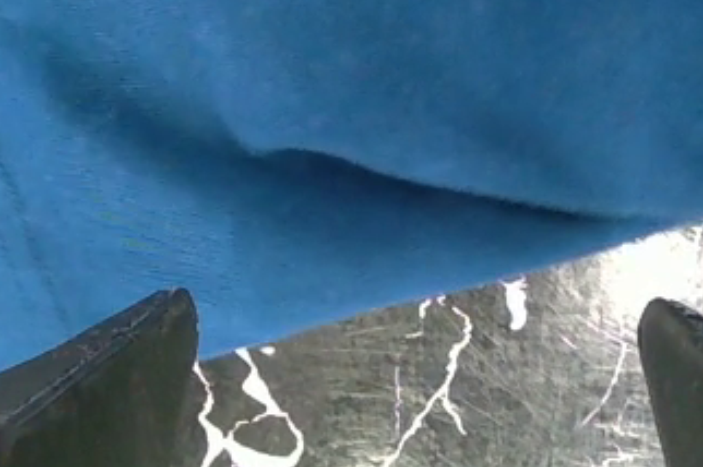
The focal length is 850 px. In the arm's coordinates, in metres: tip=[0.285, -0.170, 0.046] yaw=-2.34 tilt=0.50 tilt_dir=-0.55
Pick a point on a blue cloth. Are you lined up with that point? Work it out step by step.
Blue cloth: pixel (306, 1)
Spot straight below the gripper: (436, 251)
Gap right in the picture ≈ -0.025 m
Gap up in the picture ≈ 0.051 m
Picture right, in the arm's axes = (cos(yaw), sin(yaw)) = (cos(-2.34), sin(-2.34)) = (-0.696, -0.718)
Picture up, in the arm's axes = (-sin(yaw), cos(yaw)) = (0.718, -0.696)
Move = gap right × picture right + gap up × picture up = -0.025 × (-0.696, -0.718) + 0.051 × (0.718, -0.696) = (0.054, -0.018) m
New position = tip + move = (0.285, -0.170) + (0.054, -0.018) = (0.339, -0.188) m
Length of the move = √(0.054² + (-0.018)²) = 0.057 m
Lined up (within 0.02 m)? 0.057 ≥ 0.02, so no
